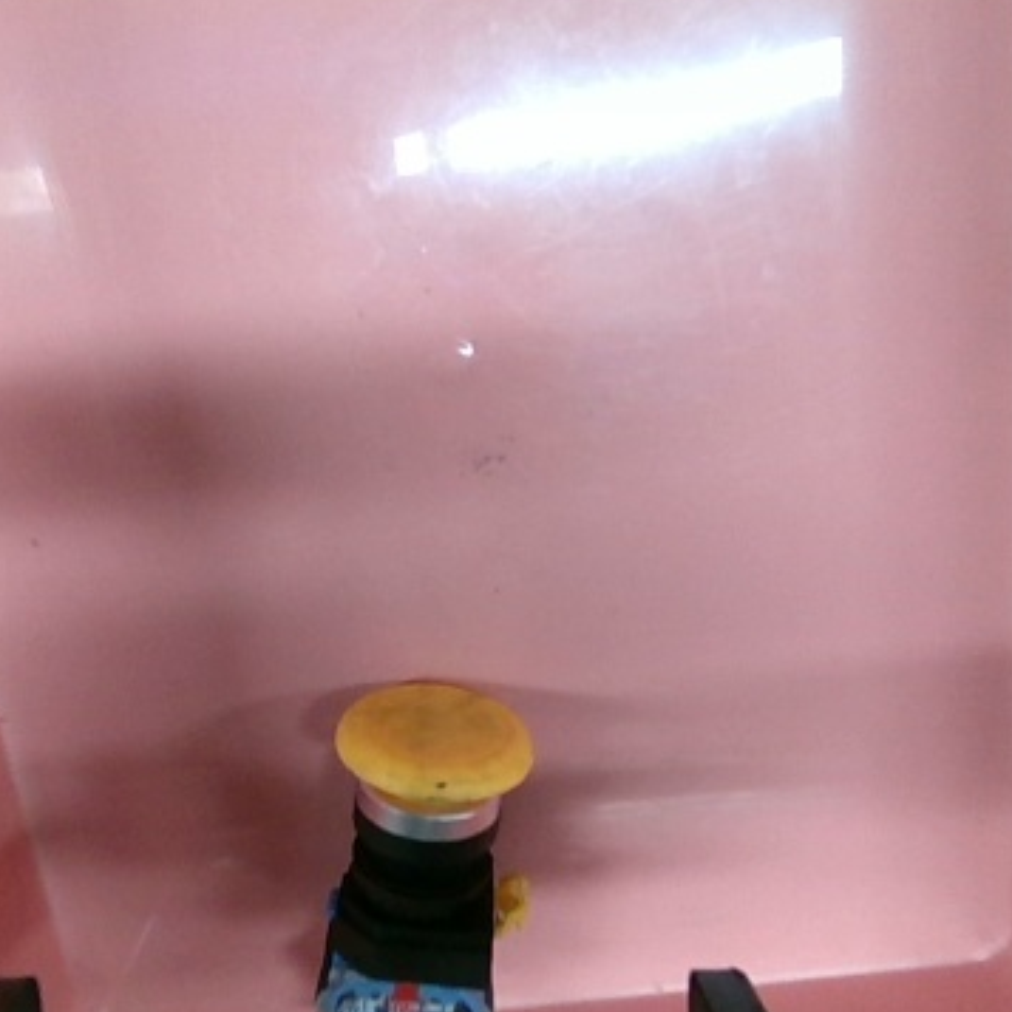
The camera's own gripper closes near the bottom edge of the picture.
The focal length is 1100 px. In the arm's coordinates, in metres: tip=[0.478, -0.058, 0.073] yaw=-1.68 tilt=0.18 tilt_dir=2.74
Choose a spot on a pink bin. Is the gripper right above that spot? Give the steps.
Pink bin: at (763, 344)
Spot straight below the gripper: (393, 836)
Gap right in the image ≈ 0.071 m
Gap up in the image ≈ 0.089 m
Image right, in the arm's axes = (cos(yaw), sin(yaw)) = (cos(-1.68), sin(-1.68)) = (-0.109, -0.994)
Image up, in the arm's axes = (-sin(yaw), cos(yaw)) = (0.994, -0.109)
Move = gap right × image right + gap up × image up = 0.071 × (-0.109, -0.994) + 0.089 × (0.994, -0.109) = (0.081, -0.080) m
Goal = tip + move = (0.478, -0.058) + (0.081, -0.080) = (0.559, -0.138) m
Distance to move = √(0.081² + (-0.080)²) = 0.114 m
Lined up (within 0.02 m)? 0.114 ≥ 0.02, so no
